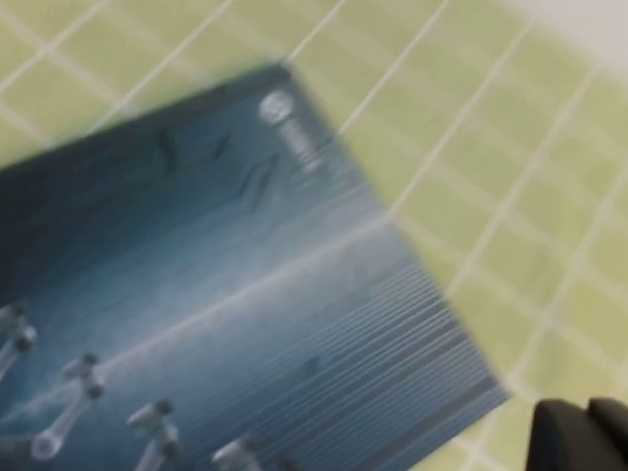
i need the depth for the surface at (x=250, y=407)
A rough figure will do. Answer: Roughly 12 inches.
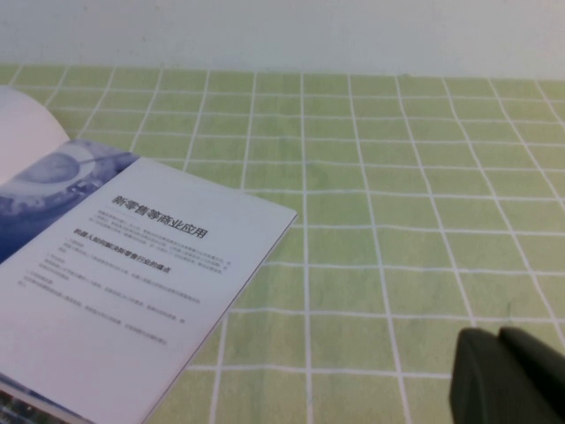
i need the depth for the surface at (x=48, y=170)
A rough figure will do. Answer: Roughly 16 inches.
